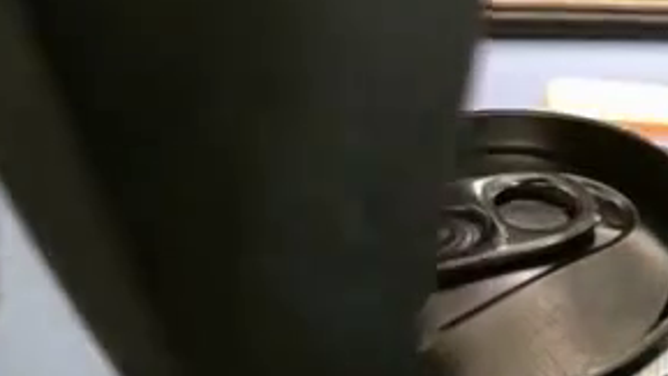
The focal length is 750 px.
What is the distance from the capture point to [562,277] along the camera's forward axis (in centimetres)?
7.2

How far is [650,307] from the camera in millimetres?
67

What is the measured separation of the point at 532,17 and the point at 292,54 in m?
0.570

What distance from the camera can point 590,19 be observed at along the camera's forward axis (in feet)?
1.878

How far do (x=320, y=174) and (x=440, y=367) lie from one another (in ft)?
0.110

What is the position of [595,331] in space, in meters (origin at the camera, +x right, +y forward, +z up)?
(0.024, 0.065, -0.013)

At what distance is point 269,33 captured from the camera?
3.4cm

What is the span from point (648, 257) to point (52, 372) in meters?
0.386

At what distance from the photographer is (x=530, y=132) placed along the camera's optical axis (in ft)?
0.302

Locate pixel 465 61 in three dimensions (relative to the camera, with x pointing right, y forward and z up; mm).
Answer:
(6, 37, 6)

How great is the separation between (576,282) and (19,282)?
0.422 m

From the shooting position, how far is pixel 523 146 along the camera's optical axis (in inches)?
3.65

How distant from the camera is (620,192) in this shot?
8.4cm

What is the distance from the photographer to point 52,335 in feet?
1.365

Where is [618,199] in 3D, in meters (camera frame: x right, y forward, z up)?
(0.032, 0.082, -0.001)

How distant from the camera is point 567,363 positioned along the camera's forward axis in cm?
6.2
